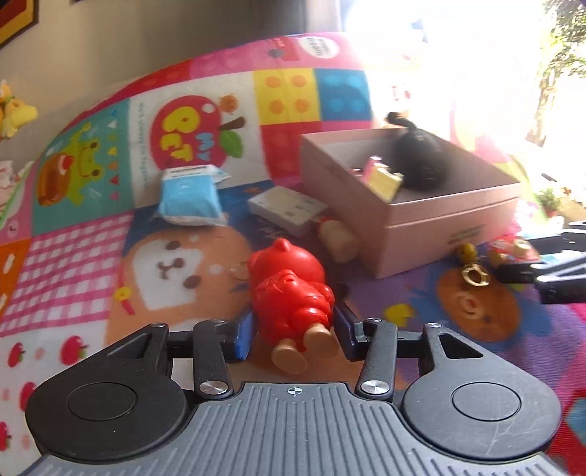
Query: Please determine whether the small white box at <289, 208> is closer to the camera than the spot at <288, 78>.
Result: Yes.
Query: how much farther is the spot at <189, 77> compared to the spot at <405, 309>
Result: Around 6.3 inches, I think.
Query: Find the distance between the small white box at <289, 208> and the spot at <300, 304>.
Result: Around 6.4 inches, point to point.
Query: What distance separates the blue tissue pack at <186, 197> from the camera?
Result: About 10.7 inches.
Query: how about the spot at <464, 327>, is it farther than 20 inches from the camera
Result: No.
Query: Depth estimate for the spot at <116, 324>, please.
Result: It's 7.2 inches away.
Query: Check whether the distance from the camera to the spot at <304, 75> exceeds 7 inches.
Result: Yes.
